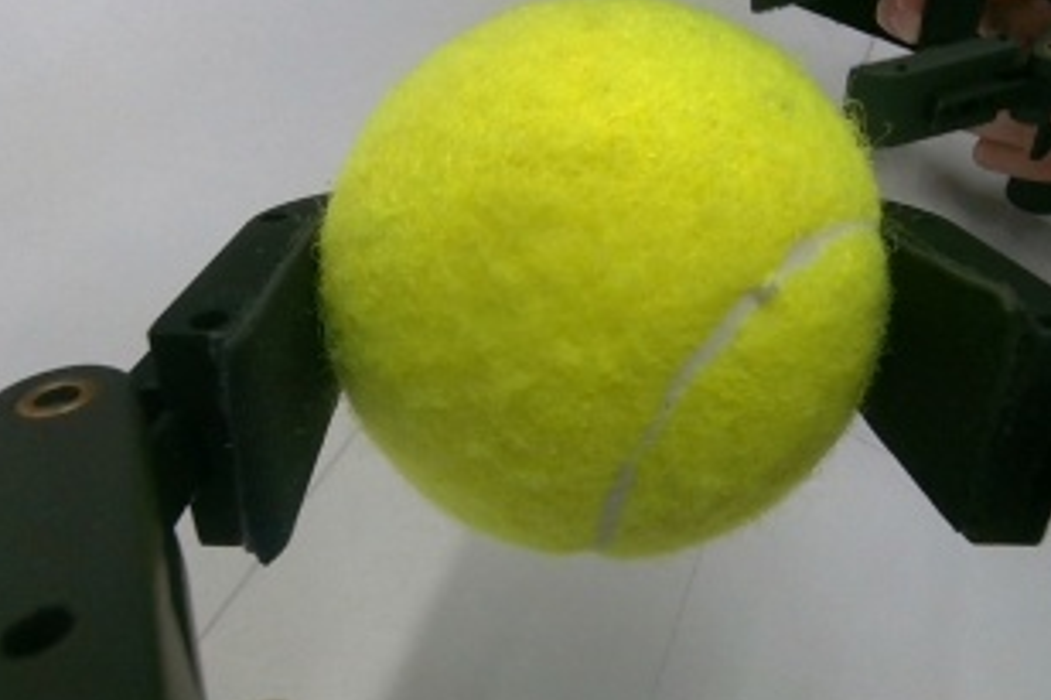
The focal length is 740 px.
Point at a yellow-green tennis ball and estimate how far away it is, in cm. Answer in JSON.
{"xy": [605, 291], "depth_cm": 5.8}
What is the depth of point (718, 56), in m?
0.063
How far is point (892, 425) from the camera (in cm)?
8.5
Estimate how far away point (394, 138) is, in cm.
6.7
